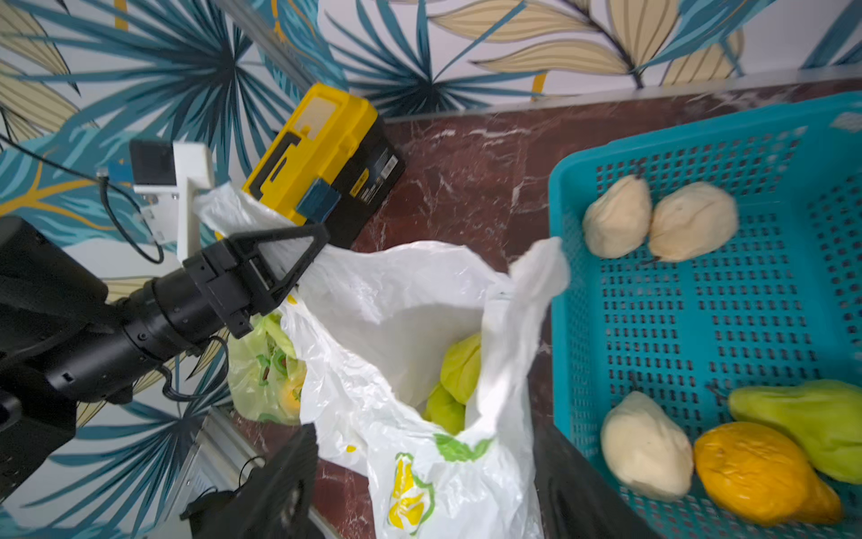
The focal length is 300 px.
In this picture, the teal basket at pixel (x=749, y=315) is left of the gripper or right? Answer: Right, no doubt.
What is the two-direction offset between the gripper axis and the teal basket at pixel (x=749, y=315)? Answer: You'd move 13.1 inches right and 3.7 inches down.
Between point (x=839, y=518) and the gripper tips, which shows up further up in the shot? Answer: In the shot, the gripper tips appear further up.
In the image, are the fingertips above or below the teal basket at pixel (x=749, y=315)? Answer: In the image, the fingertips are below the teal basket at pixel (x=749, y=315).
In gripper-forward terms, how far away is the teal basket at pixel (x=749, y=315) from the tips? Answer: 7.7 inches from the fingertips.
